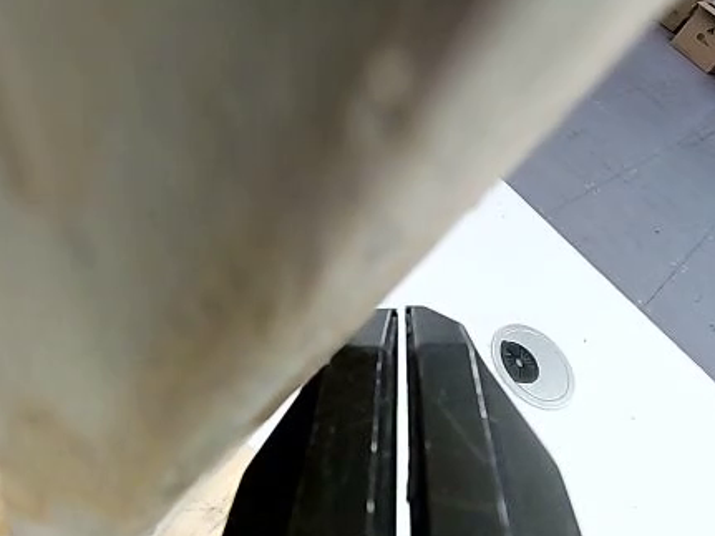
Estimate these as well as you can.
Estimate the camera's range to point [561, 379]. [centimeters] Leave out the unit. 29.8
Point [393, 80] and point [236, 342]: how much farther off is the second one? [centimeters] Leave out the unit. 2.1
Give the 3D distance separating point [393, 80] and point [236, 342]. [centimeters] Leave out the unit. 3.7
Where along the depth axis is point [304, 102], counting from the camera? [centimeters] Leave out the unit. 4.5
